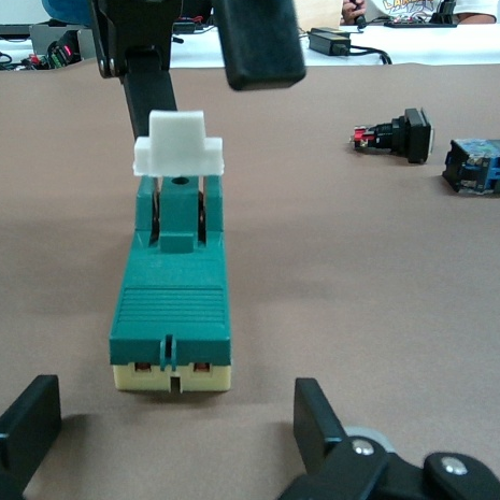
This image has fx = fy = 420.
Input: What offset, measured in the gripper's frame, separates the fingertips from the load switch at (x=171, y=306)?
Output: left by 0.1 cm, up by 4.0 cm and back by 0.4 cm
